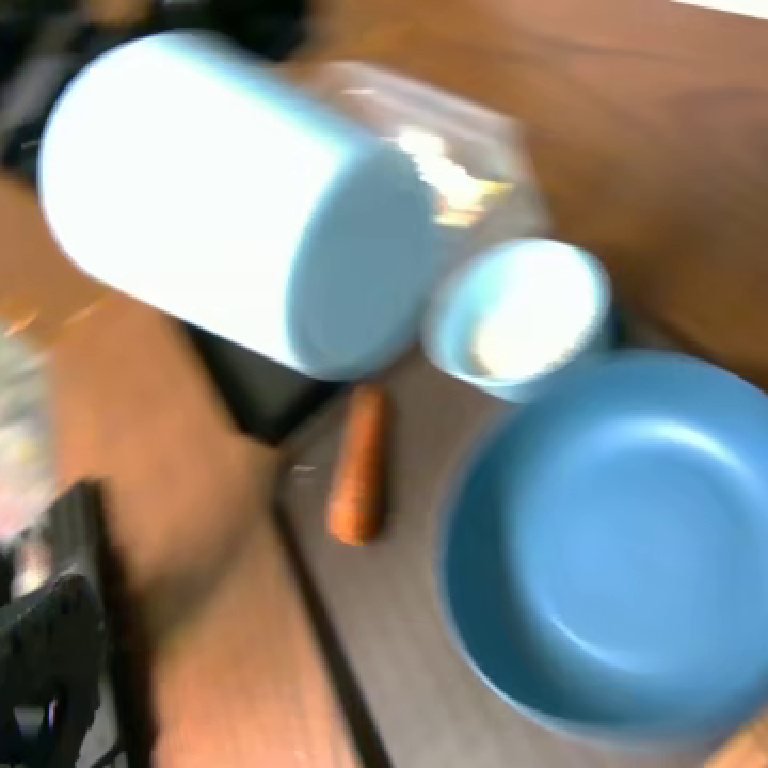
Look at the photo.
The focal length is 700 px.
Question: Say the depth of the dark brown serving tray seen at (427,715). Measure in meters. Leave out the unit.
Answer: 0.399

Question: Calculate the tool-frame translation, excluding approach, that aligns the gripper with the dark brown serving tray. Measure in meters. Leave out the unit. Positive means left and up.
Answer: 0.000, -0.270

